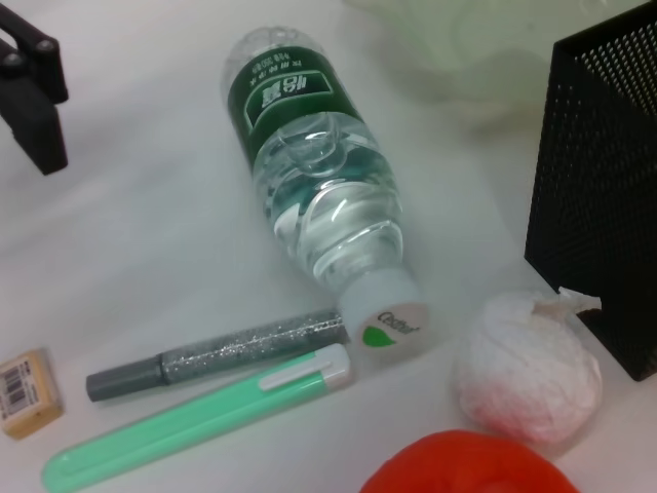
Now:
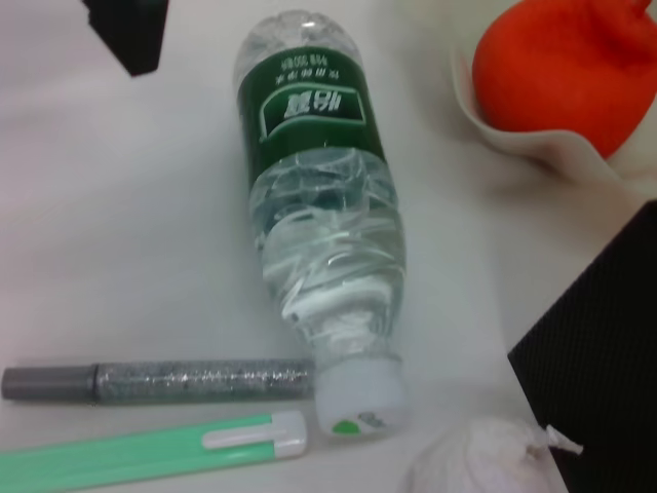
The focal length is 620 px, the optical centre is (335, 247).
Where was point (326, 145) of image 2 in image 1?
[301, 115]
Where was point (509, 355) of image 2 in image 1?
[525, 256]
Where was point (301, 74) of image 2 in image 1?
[269, 71]
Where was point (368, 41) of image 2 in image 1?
[337, 50]
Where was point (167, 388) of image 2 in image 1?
[223, 359]
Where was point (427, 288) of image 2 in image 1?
[435, 223]
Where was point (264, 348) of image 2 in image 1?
[301, 309]
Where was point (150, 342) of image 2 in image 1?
[203, 329]
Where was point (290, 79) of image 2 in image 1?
[261, 78]
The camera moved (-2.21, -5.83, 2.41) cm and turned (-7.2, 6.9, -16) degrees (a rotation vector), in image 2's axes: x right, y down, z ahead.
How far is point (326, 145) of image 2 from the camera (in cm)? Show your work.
In image 1: (301, 115)
Lens distortion: small
Without the rotation = (301, 115) rotated by (7.2, -6.9, 16) degrees = (274, 15)
Parallax in y = 15 - 145 = -130 px
Pixels from centre = 15 - 247 = -232 px
Depth = (focal length * move down - pixels from centre * move ahead) / parallax = (620 * (-5.83) - (-232) * 2.41) / (-130) = (-3614.6 - (-559.12)) / (-130) = -3055.48 / (-130) = 23.5 cm
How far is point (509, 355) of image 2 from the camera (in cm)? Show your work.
In image 1: (525, 256)
Lens distortion: small
Without the rotation = (525, 256) rotated by (7.2, -6.9, 16) degrees = (448, 220)
Parallax in y = 220 - 355 = -135 px
Pixels from centre = 220 - 247 = -27 px
Depth = (focal length * move down - pixels from centre * move ahead) / parallax = (620 * (-5.83) - (-27) * 2.41) / (-135) = (-3614.6 - (-65.07)) / (-135) = -3549.53 / (-135) = 26.3 cm
